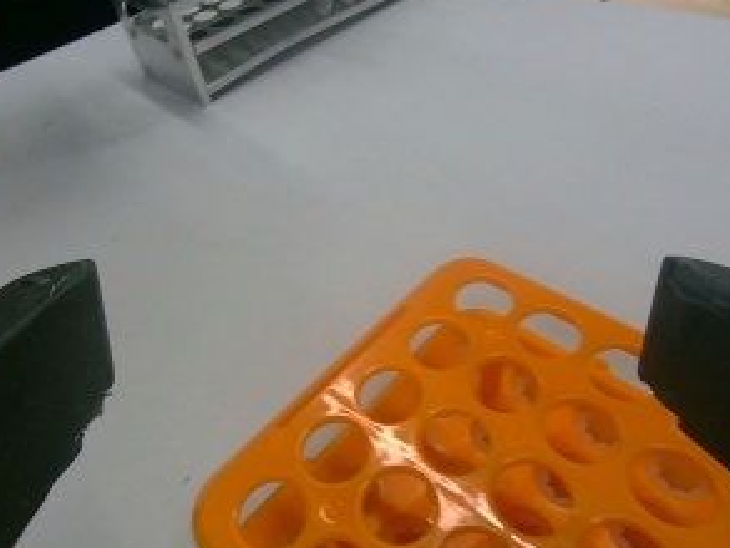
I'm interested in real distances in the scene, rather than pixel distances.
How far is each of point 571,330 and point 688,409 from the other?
0.11m

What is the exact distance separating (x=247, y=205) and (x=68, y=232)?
0.11m

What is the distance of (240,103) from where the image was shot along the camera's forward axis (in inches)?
15.26

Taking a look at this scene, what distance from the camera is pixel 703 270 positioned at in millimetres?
80

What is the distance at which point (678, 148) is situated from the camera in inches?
11.47

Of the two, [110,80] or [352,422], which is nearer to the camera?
[352,422]

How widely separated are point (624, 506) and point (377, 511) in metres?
0.06

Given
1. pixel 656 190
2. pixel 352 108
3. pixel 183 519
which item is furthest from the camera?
pixel 352 108

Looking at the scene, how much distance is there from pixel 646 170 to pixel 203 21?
304 millimetres

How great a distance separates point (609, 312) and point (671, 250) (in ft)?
0.16

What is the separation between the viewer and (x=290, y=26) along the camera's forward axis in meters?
0.42

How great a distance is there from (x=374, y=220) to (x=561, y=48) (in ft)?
0.69

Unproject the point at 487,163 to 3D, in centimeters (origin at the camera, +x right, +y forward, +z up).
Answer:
(6.7, 30.3, 6.1)

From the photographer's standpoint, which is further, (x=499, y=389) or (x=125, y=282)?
(x=125, y=282)

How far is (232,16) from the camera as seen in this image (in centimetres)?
38.9

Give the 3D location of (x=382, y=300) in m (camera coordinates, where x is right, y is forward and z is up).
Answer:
(0.007, 0.242, -0.012)

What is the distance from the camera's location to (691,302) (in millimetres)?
78

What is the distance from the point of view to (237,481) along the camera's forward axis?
14.1cm

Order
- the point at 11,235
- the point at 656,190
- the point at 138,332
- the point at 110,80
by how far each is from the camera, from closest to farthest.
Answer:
the point at 138,332, the point at 656,190, the point at 11,235, the point at 110,80

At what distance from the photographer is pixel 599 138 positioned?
306 mm

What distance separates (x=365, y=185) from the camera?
30.3 cm

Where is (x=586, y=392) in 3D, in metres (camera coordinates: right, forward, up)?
(0.059, 0.147, -0.032)

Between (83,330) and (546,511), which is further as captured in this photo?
(546,511)
